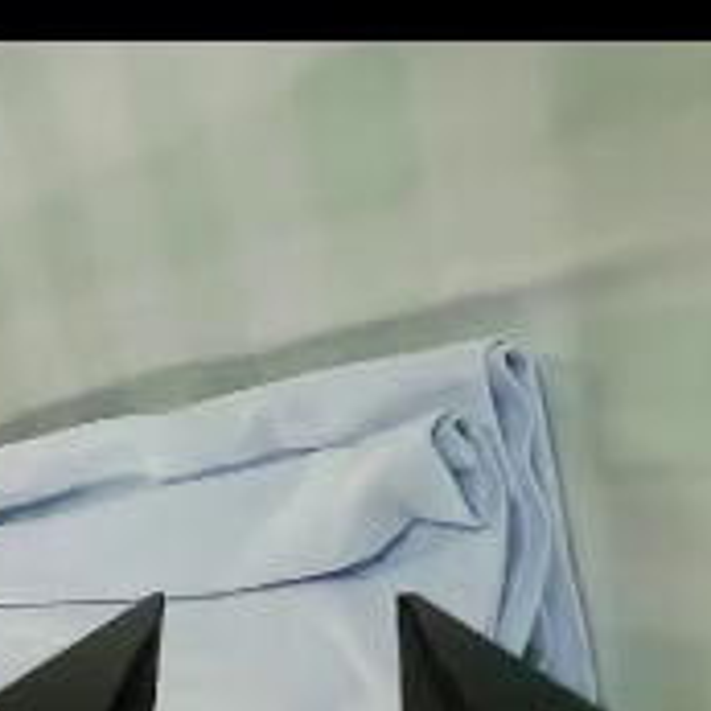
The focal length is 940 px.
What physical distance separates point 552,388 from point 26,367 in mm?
259

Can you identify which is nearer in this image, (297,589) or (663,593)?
(663,593)

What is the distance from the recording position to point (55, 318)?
38.5 centimetres

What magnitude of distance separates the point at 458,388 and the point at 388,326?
0.093 feet

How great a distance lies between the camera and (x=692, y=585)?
0.739 feet

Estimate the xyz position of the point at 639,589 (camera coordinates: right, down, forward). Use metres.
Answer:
(0.070, 0.058, 0.235)

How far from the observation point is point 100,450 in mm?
368

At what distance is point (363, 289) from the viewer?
273 millimetres

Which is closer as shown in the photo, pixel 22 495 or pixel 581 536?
pixel 581 536

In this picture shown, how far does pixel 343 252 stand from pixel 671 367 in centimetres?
9.8

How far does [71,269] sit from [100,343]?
0.104ft

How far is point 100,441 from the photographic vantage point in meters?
0.368

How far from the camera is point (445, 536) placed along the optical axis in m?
0.270

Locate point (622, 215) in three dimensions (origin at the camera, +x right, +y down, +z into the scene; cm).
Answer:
(5.9, -3.1, 21.9)

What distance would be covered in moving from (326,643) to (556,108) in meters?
0.186

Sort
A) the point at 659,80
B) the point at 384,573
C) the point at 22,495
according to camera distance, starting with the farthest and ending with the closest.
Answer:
the point at 22,495
the point at 384,573
the point at 659,80

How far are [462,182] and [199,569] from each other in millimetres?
187

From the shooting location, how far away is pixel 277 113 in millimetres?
280

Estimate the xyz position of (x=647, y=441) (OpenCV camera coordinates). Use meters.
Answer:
(0.068, 0.020, 0.226)

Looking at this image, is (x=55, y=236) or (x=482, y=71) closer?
(x=482, y=71)

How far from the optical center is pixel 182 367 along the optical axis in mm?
335

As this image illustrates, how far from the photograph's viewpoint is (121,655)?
152 mm

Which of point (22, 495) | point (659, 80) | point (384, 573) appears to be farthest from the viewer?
point (22, 495)
